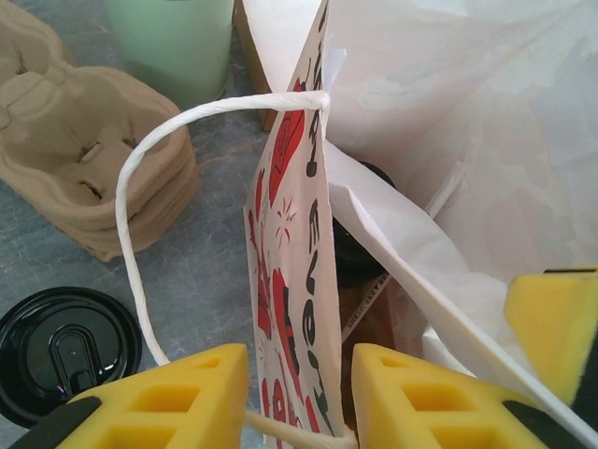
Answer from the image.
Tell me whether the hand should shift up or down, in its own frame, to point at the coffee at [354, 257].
down

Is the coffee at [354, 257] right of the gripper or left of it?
right

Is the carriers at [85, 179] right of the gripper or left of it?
left

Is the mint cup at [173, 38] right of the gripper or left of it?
left

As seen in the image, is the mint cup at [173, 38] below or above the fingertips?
Above.

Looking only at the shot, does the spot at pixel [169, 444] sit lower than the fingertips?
Yes.

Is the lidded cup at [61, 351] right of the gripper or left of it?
left

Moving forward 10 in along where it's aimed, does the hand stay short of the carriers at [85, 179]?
No.

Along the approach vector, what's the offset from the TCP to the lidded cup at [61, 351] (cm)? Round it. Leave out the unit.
12

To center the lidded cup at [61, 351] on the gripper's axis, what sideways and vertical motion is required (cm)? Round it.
left by 16 and down by 11

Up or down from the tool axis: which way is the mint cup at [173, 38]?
up

